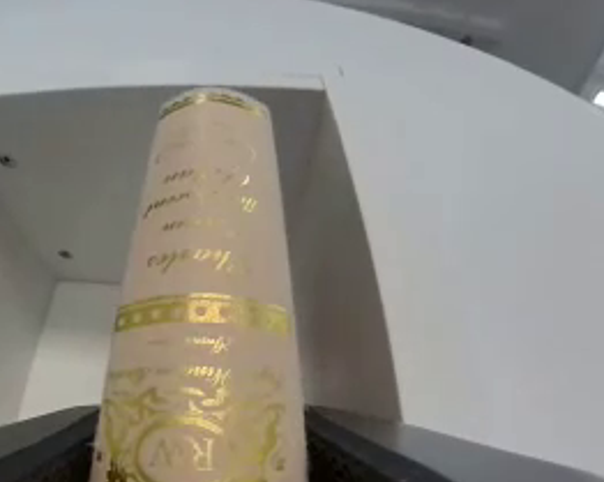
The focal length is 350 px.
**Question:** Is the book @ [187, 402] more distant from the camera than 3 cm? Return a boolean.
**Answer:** True

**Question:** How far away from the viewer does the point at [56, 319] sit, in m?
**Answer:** Roughly 0.31 m

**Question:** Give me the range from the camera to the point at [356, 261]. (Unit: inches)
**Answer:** Roughly 6 in

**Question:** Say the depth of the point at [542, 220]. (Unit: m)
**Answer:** Roughly 0.55 m

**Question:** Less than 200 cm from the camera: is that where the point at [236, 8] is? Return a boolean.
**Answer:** True

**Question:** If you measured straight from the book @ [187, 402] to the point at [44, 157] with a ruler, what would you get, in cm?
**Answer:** Roughly 23 cm

